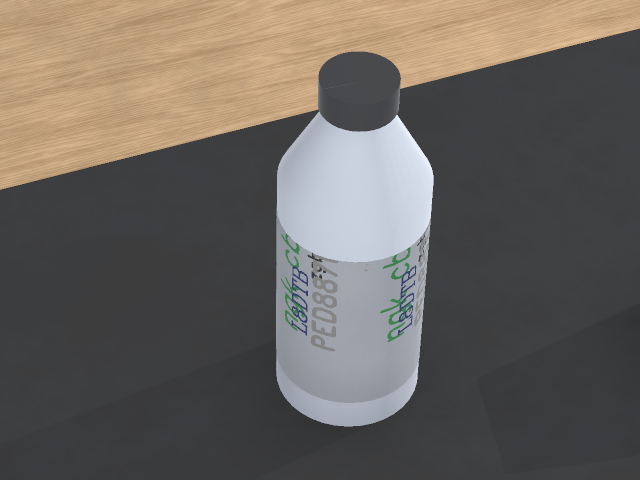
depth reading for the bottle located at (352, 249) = 715 millimetres.
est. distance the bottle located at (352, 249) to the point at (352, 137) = 44 millimetres.
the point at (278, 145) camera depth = 909 millimetres.
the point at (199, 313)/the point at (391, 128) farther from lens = The point at (199, 313).
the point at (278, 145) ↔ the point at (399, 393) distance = 172 millimetres.
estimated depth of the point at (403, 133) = 711 millimetres.
